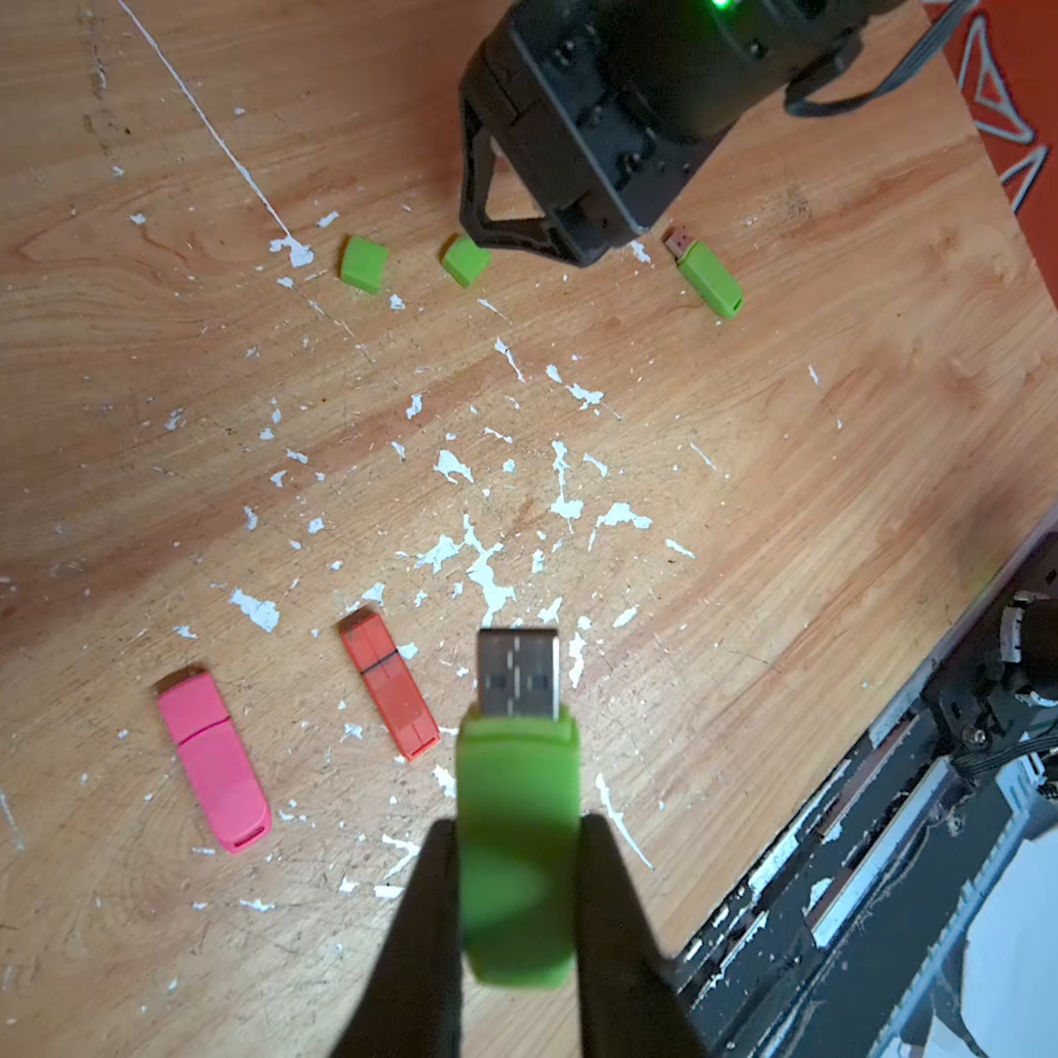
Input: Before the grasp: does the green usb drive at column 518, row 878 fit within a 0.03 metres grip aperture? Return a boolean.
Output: true
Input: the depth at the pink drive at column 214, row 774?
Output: 0.209 metres
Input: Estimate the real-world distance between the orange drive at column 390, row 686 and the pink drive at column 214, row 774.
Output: 0.066 metres
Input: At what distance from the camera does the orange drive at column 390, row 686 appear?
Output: 0.236 metres
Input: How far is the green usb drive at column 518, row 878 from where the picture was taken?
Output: 0.085 metres
